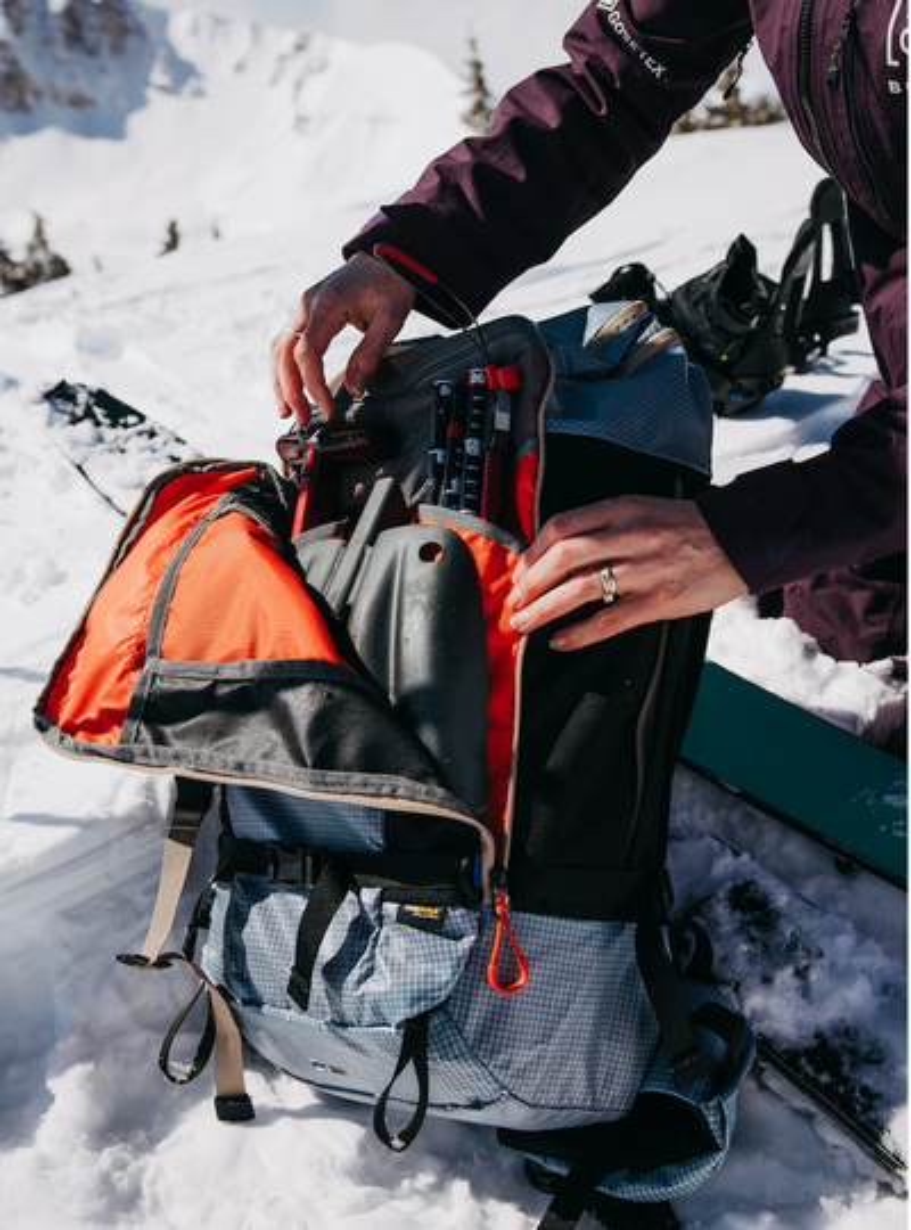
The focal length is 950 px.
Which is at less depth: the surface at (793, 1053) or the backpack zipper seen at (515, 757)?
backpack zipper seen at (515, 757)

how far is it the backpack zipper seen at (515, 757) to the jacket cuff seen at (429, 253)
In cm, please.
41.7

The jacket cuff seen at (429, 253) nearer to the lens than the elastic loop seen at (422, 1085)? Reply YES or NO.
NO

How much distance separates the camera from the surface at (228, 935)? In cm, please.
71.6

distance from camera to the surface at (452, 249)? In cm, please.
78.7

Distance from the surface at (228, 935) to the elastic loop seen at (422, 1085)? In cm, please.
18.1

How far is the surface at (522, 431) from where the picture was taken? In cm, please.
71.7

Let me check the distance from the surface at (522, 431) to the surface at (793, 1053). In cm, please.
54.5

